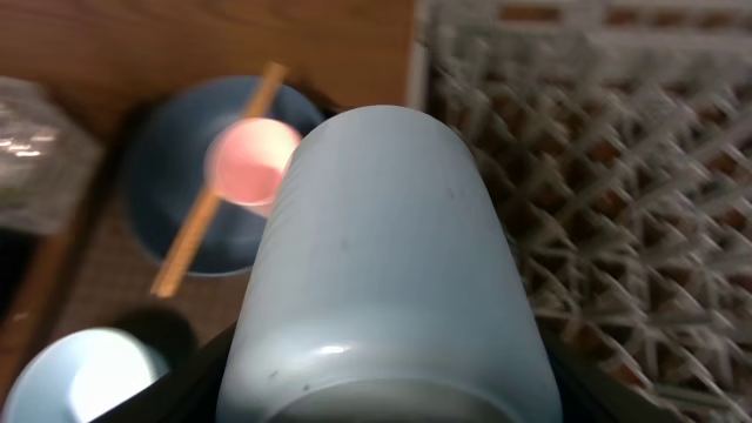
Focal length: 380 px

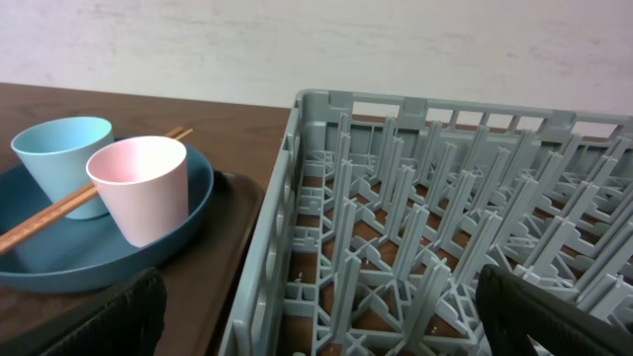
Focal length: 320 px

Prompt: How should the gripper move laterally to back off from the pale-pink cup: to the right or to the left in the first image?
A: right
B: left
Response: A: right

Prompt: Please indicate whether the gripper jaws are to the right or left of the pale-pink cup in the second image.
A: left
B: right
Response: B: right

